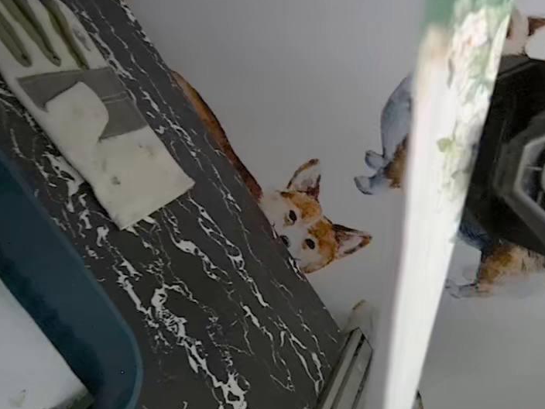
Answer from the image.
Input: Please compare the spot at pixel (295, 285) and the spot at pixel (12, 297) and say which is nearer to the camera.
Output: spot at pixel (12, 297)
Input: Can you estimate how far the spot at pixel (295, 285) is from the spot at pixel (273, 70)? Use m. Number only.
Output: 0.285
Input: If you measured from the camera, would the spot at pixel (201, 183) or the spot at pixel (5, 271) be closer?
Output: spot at pixel (5, 271)
Input: From where the camera sits, does the spot at pixel (18, 106) lie nearer than the spot at pixel (273, 70)? Return a boolean.
Output: true
Input: How far is the spot at pixel (29, 46) from where the picture was taken? Use m. Number only.
Output: 0.561
Input: how far the spot at pixel (29, 46) from the spot at pixel (5, 271)
Use m. Number only.
Output: 0.239
